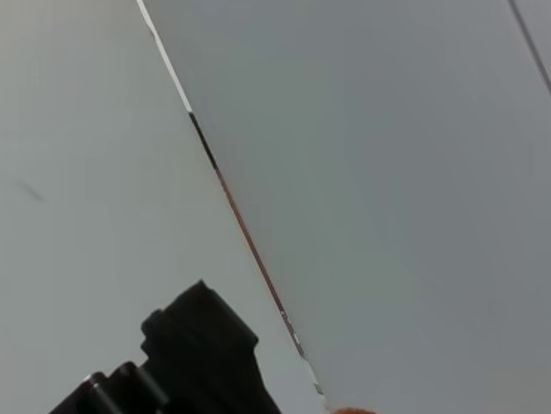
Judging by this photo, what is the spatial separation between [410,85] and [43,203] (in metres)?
0.354

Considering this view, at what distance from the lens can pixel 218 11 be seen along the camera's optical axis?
68.6 cm

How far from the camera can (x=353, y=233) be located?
0.651 m

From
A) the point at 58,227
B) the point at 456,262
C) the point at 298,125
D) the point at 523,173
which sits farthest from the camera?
the point at 58,227

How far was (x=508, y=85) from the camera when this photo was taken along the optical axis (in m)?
0.482

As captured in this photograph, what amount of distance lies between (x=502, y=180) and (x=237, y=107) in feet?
0.876

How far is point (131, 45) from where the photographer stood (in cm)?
80.0

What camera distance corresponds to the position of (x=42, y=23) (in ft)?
2.534

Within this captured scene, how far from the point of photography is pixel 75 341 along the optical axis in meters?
0.751

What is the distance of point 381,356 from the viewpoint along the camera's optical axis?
0.686 metres

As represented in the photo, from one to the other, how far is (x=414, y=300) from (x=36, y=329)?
32.0 cm

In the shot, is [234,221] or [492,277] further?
[234,221]

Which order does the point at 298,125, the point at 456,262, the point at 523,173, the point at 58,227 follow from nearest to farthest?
1. the point at 523,173
2. the point at 456,262
3. the point at 298,125
4. the point at 58,227

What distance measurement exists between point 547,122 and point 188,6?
1.131 ft

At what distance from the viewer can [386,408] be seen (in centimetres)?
71.1

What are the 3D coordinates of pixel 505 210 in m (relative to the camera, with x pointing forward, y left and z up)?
(0.518, -0.128, -0.002)

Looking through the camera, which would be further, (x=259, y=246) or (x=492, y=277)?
(x=259, y=246)

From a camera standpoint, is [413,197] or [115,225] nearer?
[413,197]

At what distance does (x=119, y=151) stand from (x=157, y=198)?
53 mm

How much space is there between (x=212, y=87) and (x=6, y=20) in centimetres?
18.8

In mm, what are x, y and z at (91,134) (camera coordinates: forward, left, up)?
(777, 160, 63)

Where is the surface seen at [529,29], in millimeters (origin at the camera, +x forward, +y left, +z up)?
(460, -124, 87)

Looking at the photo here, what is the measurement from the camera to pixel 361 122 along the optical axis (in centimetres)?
59.5
